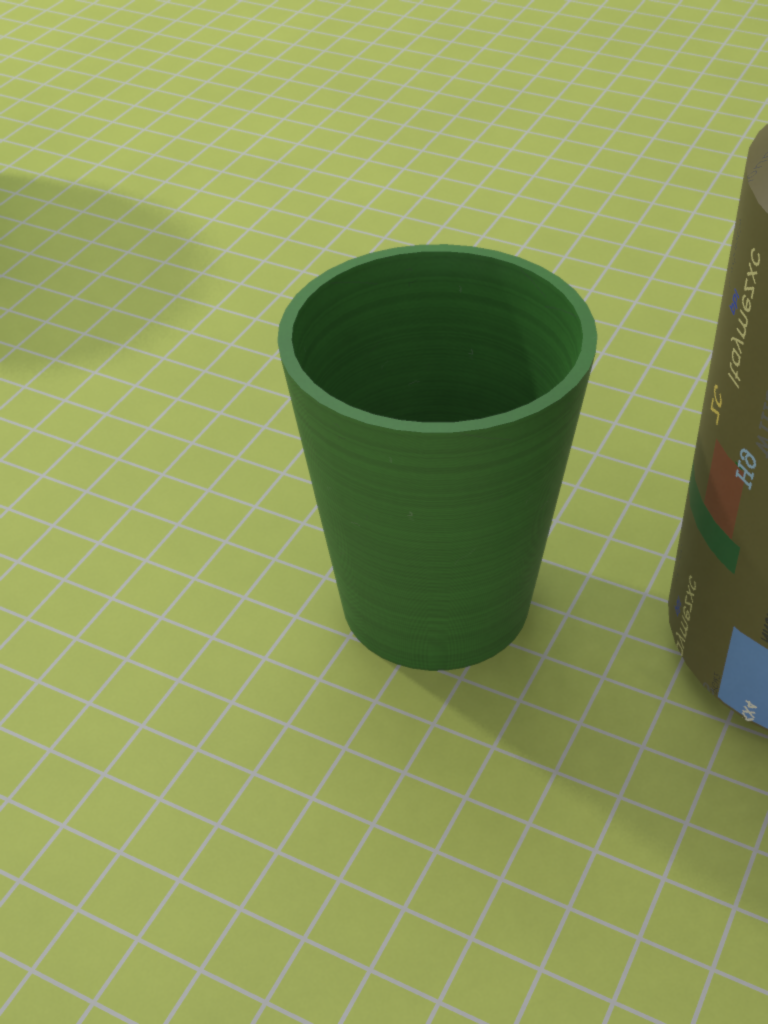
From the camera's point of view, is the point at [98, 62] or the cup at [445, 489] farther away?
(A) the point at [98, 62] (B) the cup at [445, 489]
(A) the point at [98, 62]
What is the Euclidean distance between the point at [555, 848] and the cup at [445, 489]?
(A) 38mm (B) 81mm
(B) 81mm
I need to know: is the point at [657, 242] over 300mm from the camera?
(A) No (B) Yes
(B) Yes
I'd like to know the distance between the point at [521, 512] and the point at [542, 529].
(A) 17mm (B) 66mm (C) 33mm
(A) 17mm
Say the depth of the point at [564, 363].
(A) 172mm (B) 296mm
(B) 296mm
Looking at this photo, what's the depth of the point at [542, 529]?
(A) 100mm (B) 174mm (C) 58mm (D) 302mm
(D) 302mm
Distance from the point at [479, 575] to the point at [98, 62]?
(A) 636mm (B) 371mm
(B) 371mm
